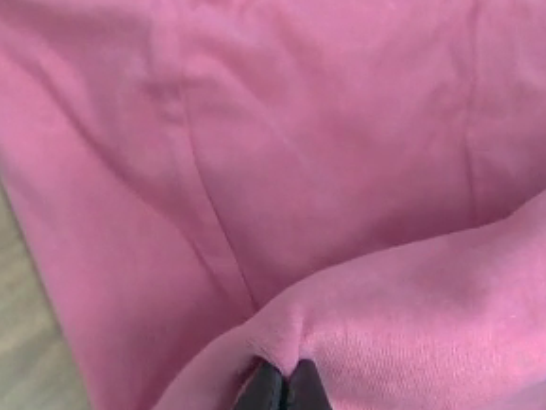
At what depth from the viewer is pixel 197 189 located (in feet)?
0.91

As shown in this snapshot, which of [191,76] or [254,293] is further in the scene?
[254,293]

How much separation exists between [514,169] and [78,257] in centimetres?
20.4

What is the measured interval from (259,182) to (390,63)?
80mm

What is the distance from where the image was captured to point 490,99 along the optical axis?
34.2cm

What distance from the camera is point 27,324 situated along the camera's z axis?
263 millimetres

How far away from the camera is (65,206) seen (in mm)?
264

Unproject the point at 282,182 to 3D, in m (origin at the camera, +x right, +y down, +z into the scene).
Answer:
(0.004, -0.008, 0.295)

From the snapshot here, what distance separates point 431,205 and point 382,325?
18.6 centimetres

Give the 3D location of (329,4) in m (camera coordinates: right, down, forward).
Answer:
(0.023, -0.080, 0.306)

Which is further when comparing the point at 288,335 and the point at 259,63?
the point at 259,63

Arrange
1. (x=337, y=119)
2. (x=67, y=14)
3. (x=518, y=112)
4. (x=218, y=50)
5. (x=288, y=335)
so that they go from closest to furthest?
1. (x=288, y=335)
2. (x=67, y=14)
3. (x=218, y=50)
4. (x=337, y=119)
5. (x=518, y=112)

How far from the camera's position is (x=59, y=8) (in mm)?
250

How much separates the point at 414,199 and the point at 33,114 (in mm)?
161

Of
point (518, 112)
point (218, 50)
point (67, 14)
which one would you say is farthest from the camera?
point (518, 112)

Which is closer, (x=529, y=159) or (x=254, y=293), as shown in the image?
(x=254, y=293)

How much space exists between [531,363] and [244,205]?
0.469 ft

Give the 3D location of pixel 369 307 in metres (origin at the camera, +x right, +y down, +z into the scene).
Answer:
(0.021, 0.022, 0.155)

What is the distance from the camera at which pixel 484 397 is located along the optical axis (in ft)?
0.54

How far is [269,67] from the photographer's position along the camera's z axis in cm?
29.1

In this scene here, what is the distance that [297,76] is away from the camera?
0.30 m

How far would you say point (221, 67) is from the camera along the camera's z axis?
0.28m
